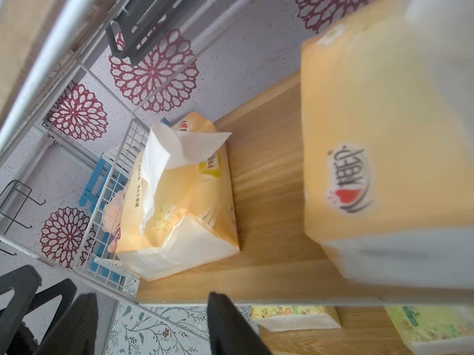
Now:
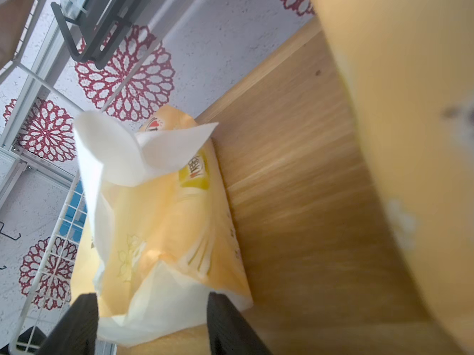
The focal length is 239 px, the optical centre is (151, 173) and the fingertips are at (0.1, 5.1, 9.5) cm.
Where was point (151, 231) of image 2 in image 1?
[179, 199]
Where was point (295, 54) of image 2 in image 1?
[297, 86]
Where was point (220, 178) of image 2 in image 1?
[228, 171]
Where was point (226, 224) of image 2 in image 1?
[229, 202]
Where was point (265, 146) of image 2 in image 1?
[264, 152]
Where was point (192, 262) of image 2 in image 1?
[205, 219]
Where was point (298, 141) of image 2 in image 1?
[286, 152]
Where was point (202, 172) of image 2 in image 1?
[216, 165]
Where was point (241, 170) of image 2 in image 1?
[244, 168]
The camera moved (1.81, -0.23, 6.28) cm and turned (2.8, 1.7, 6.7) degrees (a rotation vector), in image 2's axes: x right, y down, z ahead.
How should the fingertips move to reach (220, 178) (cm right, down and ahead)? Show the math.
Match in image 1: (228, 171)
Lens distortion: small
Without the rotation = (228, 171) rotated by (-2.8, -1.7, -6.7) degrees = (220, 174)
Disparity in y = 174 - 178 = -4 px, too small to triangulate
Depth by eye ≈ 16.3 cm
Right of the camera = (x - centre x) * depth / focal length = (220 - 151) * 16.3 / 239 = 4.7 cm
Down from the camera = (y - centre y) * depth / focal length = (178 - 173) * 16.3 / 239 = 0.3 cm
From the fingertips = (right, down, depth) - fingertips = (4.7, 0.3, 16.3) - (0.1, 5.1, 9.5) = (4.6, -4.8, 6.8) cm
If I closed now, would that point be between the fingertips? no
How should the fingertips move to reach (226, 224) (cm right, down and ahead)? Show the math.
Match in image 1: (229, 202)
Lens distortion: small
Without the rotation = (229, 202) rotated by (-2.8, -1.7, -6.7) degrees = (225, 205)
Disparity in y = 205 - 224 = -19 px
Pixels from centre = 205 - 173 = 32 px
Depth = (focal length * move down - pixels from centre * move ahead) / disparity = (239 * (-0.23) - 32 * 6.28) / (-19) = (-54.97 - 200.96) / (-19) = -255.93 / (-19) = 13.5 cm
Right of the camera ≈ 4.3 cm
Down from the camera ≈ 2.7 cm
From the fingertips = (right, down, depth) - fingertips = (4.3, 2.7, 13.5) - (0.1, 5.1, 9.5) = (4.2, -2.4, 4.0) cm
If I closed now, would that point be between the fingertips? no
